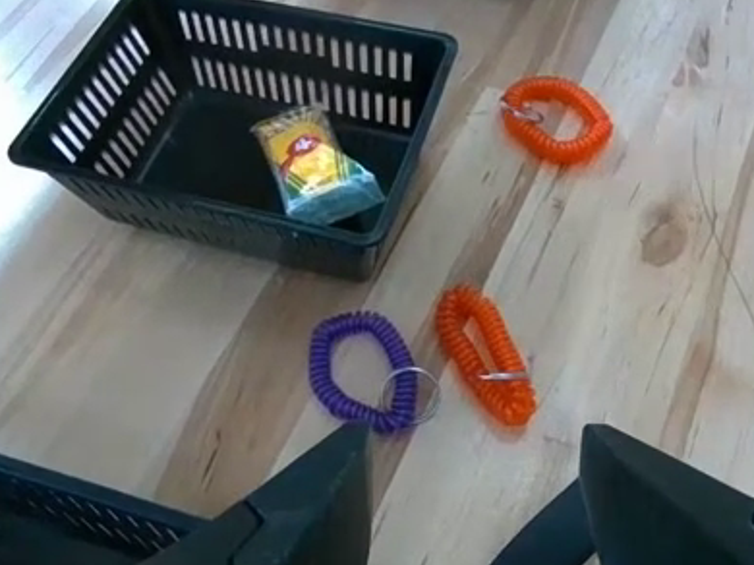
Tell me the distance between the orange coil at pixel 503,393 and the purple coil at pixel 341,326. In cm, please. 7.3 cm
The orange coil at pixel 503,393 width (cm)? 2.3 cm
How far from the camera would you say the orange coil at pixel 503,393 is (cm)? 24.0 cm
